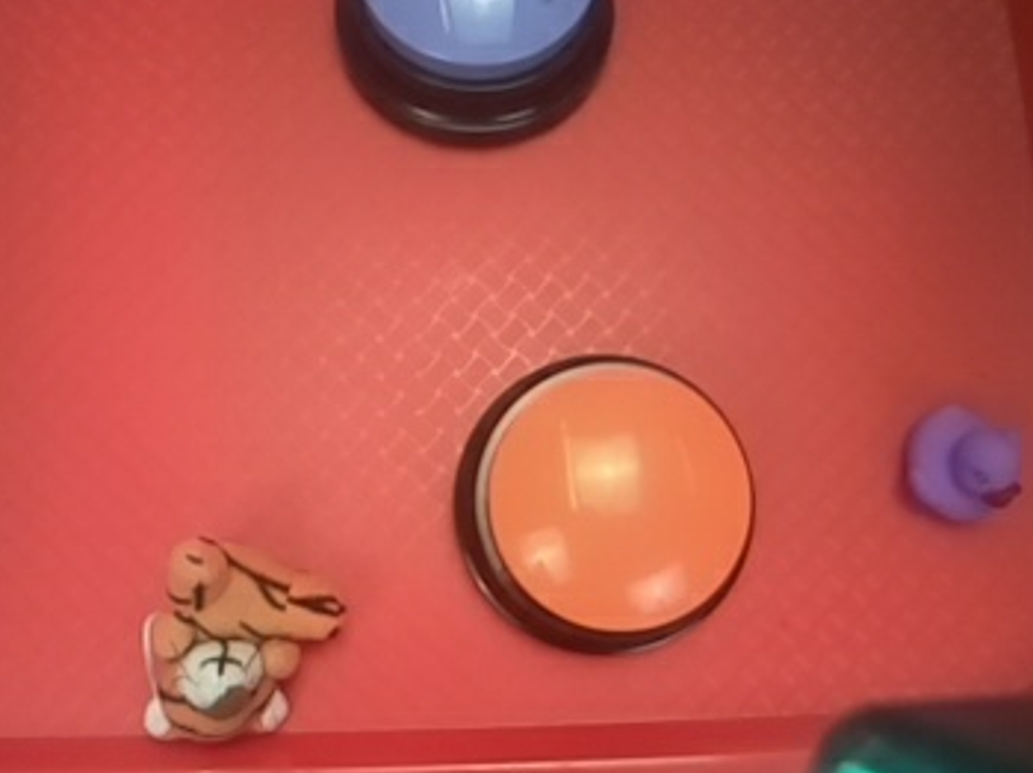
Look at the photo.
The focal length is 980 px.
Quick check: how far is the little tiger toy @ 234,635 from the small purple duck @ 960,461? 22.2 centimeters.
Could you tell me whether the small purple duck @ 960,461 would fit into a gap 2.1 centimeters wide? Nope.
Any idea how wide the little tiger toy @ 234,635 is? 4.6 centimeters.
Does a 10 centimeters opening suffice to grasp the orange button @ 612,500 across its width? Yep.
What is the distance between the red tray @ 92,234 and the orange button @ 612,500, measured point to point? 18.2 centimeters.
